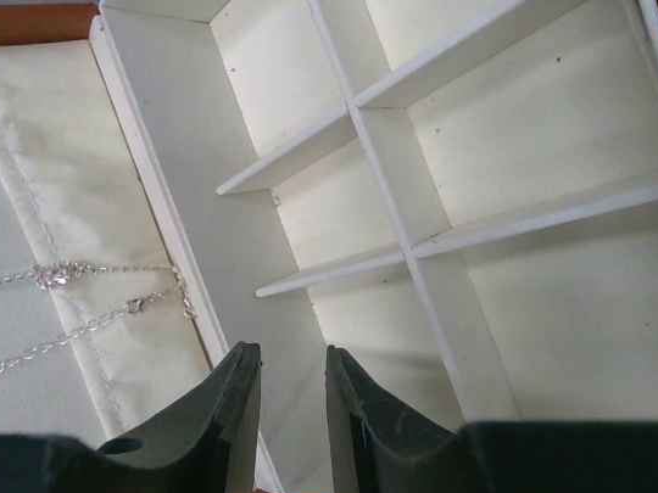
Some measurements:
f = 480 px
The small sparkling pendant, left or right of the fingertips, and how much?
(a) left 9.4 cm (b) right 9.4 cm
a
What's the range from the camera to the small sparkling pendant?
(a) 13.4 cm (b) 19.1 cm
b
